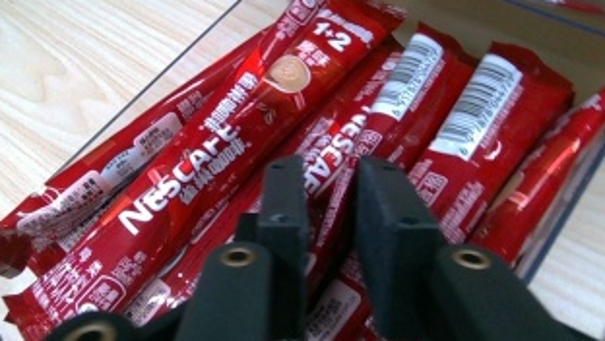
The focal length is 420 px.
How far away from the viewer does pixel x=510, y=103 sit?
approximately 11.4 cm

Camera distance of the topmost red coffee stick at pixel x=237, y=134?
approximately 11.8 cm

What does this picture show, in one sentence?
It shows a black gripper held over a box of red Nescafé stick packets on a light wood-look surface.

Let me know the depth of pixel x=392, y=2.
approximately 14.6 cm

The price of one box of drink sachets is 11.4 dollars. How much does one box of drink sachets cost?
One box of drink sachets costs 11.4 dollars.

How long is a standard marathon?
A standard marathon is about 42.2 kilometres long.

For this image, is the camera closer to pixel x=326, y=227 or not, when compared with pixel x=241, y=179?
yes

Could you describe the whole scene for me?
A clear-sided box holding a pile of long, shiny red Nescafé packets sits on a pale wood-patterned surface. Some packets show their printed fronts, while others show white labels with barcodes. The dark fingers of a gripper reach in from the bottom of the view.

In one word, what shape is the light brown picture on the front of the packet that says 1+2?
Round

